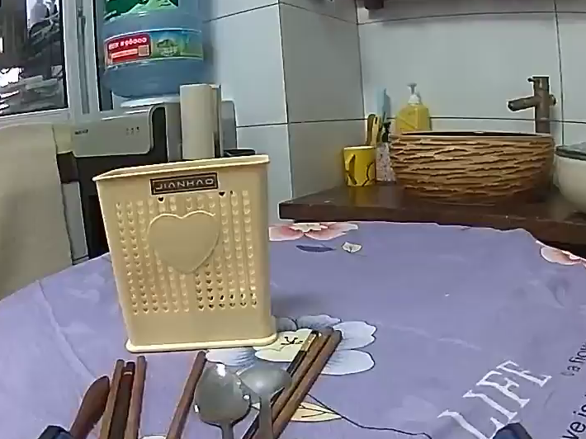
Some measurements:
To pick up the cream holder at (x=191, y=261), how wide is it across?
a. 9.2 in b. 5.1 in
b
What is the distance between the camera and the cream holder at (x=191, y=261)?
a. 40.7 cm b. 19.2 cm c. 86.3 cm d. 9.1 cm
a
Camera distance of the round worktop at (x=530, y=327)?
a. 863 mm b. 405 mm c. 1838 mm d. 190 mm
b
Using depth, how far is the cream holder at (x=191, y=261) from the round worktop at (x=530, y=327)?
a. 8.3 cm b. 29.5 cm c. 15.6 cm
b
